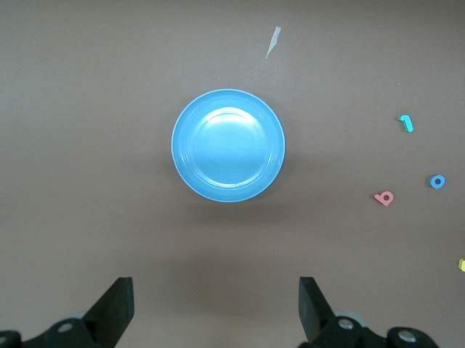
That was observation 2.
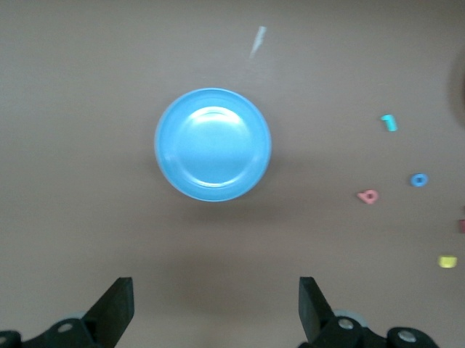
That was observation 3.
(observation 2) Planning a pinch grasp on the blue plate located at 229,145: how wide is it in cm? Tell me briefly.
Measured across, the blue plate located at 229,145 comes to 19.8 cm.
